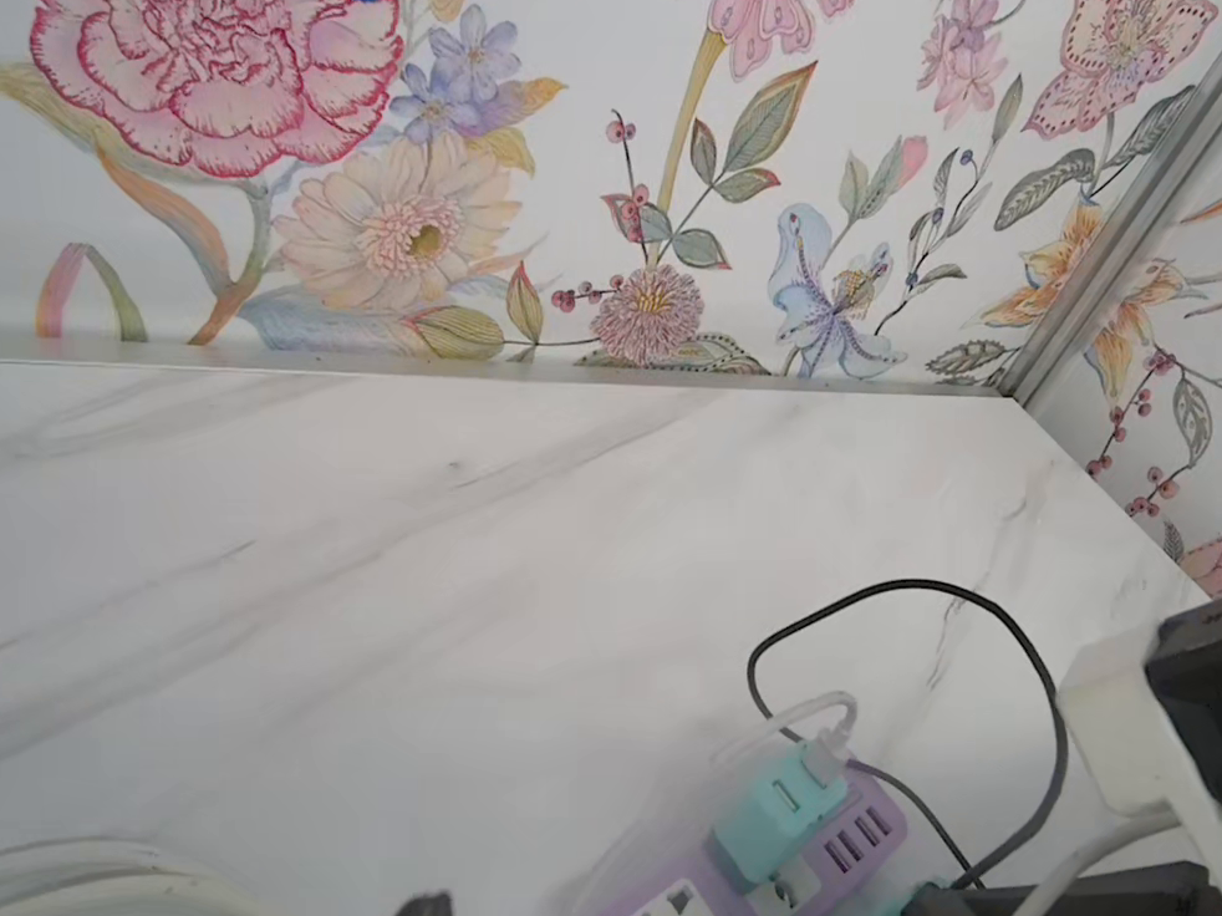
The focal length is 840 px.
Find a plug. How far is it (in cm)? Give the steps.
Location: (792, 797)
Edge pixels: (727, 866), (838, 752)
Apparent size = √((838 − 727)² + (866 − 752)²) = 159 px
Actual size ≈ 5.6 cm
Distance from the camera = focal length × actual size / apparent size = 840 × 5.6 / 159 = 29.6 cm
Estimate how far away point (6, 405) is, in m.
0.392
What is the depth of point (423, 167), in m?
0.488
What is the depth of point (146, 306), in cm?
47.0
